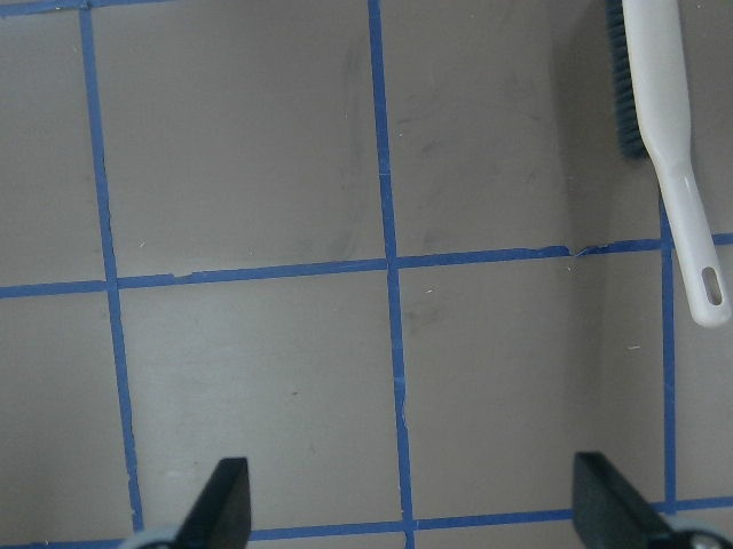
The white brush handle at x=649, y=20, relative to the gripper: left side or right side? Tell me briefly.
Looks like right.

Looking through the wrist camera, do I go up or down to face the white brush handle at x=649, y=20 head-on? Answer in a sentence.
Camera frame says up.

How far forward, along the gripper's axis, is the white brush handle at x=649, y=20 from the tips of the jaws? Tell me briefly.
Around 25.1 centimetres to go.

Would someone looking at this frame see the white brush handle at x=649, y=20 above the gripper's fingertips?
Yes.

